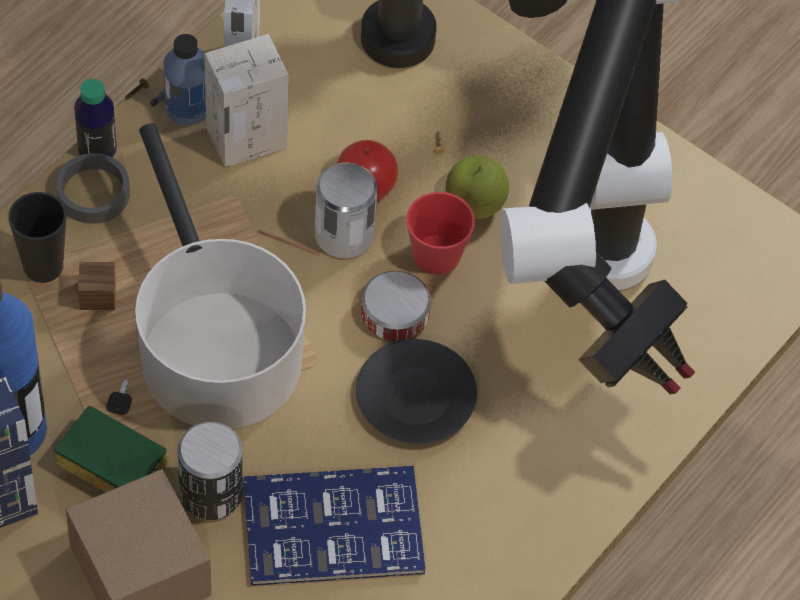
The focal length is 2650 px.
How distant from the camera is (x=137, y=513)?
299.8 cm

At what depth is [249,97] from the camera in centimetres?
326.7

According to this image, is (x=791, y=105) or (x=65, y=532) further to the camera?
(x=791, y=105)

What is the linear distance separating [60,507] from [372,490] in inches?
14.38

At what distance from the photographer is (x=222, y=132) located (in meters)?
3.319

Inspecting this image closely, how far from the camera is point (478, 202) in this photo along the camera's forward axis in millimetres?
3295

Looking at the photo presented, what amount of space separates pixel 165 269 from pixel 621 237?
556 mm

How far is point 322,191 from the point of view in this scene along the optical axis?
10.580 ft

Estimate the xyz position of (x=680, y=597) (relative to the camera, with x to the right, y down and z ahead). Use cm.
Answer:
(43.4, 46.1, 411.0)

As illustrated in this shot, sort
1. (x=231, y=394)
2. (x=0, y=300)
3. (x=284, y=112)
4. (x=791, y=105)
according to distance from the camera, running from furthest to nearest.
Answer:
(x=791, y=105)
(x=284, y=112)
(x=231, y=394)
(x=0, y=300)

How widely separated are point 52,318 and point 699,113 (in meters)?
1.707

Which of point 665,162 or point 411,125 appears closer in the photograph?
point 665,162

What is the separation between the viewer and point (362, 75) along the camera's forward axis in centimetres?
346.1

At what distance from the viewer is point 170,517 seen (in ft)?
9.832

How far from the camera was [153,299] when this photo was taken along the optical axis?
318.9 cm

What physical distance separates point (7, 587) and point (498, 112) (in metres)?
0.905

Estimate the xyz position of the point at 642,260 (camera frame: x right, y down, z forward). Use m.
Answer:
(0.300, -0.049, 3.283)
